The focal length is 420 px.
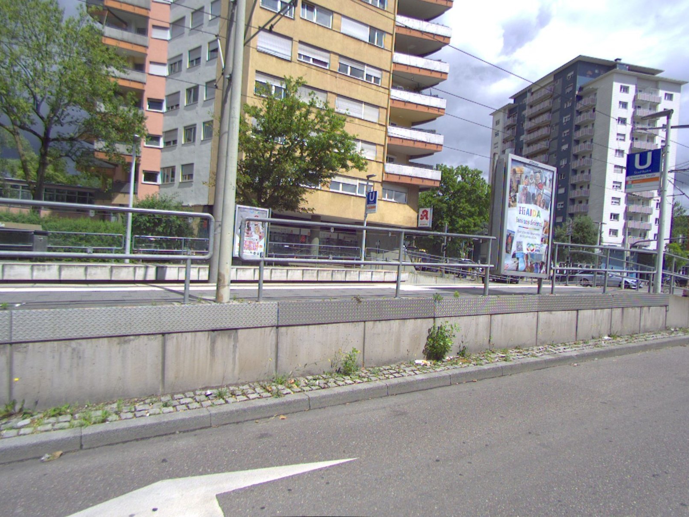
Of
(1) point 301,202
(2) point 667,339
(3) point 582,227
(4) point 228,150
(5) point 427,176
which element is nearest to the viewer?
(4) point 228,150

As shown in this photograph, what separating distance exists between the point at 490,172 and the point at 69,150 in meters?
27.7

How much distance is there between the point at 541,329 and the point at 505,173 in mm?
2684

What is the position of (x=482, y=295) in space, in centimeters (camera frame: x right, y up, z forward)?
(212, -55, 666)

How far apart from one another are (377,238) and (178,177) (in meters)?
15.6

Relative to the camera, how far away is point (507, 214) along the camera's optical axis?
22.8 feet

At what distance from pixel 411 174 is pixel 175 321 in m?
31.2

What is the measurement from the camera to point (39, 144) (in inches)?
947

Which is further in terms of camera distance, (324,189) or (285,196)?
(324,189)

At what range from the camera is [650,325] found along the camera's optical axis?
9760mm

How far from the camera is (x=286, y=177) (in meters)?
26.0

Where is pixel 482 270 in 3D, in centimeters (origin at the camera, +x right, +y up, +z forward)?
(217, -18, 678)

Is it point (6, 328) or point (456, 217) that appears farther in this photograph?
point (456, 217)

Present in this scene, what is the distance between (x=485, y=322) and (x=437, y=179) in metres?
37.2

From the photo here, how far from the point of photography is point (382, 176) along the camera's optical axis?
108 ft

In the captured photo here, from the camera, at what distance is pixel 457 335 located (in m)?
6.31

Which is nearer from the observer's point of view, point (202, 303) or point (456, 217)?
point (202, 303)

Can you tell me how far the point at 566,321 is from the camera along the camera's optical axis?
7.93 m

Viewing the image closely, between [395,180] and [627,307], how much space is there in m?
25.8

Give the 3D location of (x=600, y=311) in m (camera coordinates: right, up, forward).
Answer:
(4.99, -1.00, 8.53)

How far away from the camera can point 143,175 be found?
3676cm

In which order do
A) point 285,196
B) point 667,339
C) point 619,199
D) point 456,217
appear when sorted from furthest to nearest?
point 619,199, point 456,217, point 285,196, point 667,339

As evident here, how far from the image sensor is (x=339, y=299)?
16.8 feet
